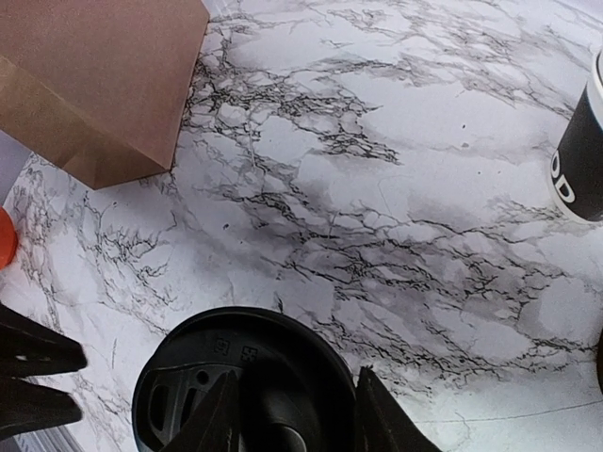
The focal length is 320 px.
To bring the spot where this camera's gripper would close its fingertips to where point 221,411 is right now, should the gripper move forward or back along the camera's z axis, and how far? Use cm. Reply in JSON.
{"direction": "back", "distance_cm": 2.1}

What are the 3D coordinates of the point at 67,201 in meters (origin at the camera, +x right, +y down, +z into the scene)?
(-0.285, -0.028, 0.341)

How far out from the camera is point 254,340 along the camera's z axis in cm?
9.9

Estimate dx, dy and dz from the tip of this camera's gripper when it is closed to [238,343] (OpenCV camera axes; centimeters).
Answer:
(-1.9, -1.3, 0.6)

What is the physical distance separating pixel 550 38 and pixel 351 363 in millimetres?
373

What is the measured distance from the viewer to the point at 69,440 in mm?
232

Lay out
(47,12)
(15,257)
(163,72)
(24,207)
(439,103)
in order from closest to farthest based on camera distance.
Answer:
(47,12) → (439,103) → (163,72) → (15,257) → (24,207)

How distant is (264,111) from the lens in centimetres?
28.9

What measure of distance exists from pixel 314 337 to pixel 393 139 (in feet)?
0.612

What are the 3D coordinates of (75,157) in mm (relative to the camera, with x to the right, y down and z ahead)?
(-211, -63, 262)

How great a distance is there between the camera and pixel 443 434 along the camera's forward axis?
0.163 metres

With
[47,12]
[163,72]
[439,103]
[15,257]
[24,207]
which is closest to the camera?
[47,12]

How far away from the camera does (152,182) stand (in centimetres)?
30.0

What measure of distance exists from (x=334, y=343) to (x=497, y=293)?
115 millimetres

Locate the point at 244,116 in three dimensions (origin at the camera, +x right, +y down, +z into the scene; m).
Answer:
(-0.046, -0.101, 0.293)

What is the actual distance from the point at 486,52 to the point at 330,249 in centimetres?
24.4

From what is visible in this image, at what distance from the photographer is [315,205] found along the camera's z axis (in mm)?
242

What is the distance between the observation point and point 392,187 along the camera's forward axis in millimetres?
229

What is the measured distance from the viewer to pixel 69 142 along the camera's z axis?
0.236m

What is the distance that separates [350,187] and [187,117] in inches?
7.61

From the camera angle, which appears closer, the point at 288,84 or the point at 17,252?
the point at 288,84

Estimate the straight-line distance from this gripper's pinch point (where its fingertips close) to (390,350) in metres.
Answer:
0.120

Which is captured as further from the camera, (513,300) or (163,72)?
(163,72)

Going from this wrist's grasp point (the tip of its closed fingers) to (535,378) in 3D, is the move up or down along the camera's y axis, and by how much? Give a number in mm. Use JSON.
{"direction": "down", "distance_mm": 50}

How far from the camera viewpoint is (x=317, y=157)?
25.5 cm

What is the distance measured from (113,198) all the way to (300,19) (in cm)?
29.0

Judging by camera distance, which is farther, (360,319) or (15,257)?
(15,257)
